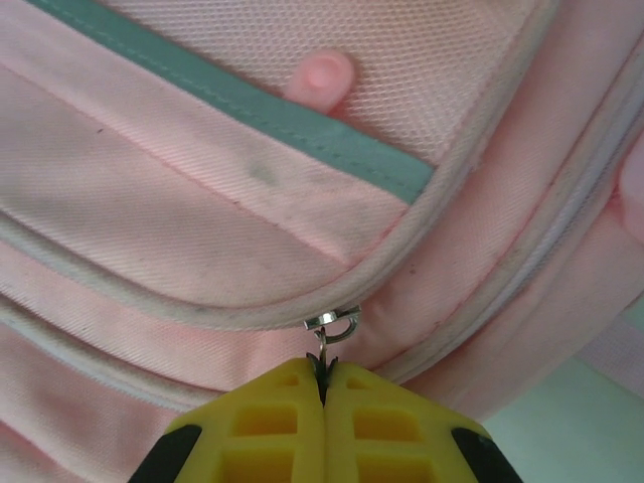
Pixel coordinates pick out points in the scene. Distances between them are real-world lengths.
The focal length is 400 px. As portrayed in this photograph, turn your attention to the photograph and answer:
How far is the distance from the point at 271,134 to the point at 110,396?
85 millimetres

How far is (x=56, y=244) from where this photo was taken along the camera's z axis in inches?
3.50

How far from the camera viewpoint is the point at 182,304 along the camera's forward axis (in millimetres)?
84

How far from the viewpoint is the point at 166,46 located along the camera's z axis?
3.68 inches

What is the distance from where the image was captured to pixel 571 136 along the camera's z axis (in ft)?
0.323

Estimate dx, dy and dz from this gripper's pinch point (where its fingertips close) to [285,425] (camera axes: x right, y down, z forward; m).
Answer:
(-0.008, 0.000, -0.022)

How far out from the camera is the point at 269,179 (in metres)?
0.085

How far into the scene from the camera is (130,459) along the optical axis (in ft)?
0.352

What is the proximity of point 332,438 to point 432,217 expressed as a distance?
48mm

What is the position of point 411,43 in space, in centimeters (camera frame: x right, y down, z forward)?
(2.1, -4.5, 8.9)

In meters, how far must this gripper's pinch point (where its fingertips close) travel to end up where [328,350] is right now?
0.008

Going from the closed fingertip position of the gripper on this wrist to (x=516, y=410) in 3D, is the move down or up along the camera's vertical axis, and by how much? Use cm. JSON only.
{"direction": "down", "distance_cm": 4.0}

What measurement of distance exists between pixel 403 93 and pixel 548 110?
4.1cm

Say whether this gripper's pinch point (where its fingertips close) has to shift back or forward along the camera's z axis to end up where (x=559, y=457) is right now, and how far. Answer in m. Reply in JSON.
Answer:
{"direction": "forward", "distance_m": 0.073}

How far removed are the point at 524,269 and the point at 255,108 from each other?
0.248ft

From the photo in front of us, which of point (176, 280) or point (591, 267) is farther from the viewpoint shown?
point (591, 267)

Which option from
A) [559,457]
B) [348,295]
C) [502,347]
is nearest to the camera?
[348,295]

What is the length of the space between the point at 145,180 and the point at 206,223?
19 millimetres

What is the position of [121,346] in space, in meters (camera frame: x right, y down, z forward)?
(-0.051, 0.027, 0.100)

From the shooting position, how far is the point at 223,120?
0.288 ft

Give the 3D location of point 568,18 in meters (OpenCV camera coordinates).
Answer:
(0.062, -0.056, 0.098)

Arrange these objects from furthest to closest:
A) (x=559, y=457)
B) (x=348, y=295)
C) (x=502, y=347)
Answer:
(x=559, y=457), (x=502, y=347), (x=348, y=295)

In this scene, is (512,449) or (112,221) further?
(512,449)

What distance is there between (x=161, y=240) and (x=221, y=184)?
1.8 cm

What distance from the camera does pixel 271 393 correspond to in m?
0.074

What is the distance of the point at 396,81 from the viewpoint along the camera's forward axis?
0.088 m
